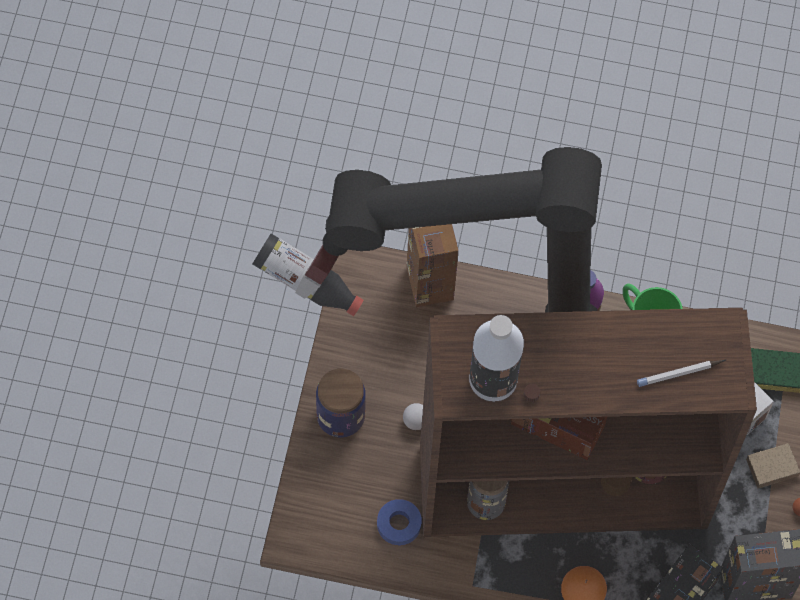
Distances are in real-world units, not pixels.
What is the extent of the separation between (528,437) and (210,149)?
1614mm

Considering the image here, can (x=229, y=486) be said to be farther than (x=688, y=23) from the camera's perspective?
No

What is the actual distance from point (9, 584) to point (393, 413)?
1100mm

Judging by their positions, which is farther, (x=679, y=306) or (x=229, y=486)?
(x=229, y=486)

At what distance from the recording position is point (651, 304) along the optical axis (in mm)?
4062

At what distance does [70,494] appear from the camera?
4835 mm

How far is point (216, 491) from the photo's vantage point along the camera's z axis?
4844 millimetres

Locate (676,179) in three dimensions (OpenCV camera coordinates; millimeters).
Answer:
(567, -247, 5134)

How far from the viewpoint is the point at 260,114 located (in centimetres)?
517.5

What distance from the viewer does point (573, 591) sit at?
3.846m

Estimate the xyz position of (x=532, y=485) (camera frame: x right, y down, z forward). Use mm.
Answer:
(210, 294, 3964)

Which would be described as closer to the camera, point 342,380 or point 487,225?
point 342,380

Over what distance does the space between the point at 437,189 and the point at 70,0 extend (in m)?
1.982

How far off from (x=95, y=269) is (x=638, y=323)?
5.834ft

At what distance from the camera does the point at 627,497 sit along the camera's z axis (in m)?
3.959

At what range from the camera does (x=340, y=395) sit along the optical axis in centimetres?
390.6

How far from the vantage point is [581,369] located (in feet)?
11.466
